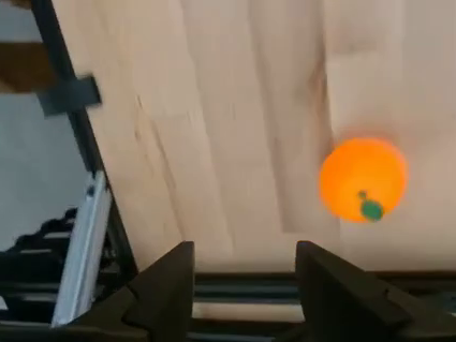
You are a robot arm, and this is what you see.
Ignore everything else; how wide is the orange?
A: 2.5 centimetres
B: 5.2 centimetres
B
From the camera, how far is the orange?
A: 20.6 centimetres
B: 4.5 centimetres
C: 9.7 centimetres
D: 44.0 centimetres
A
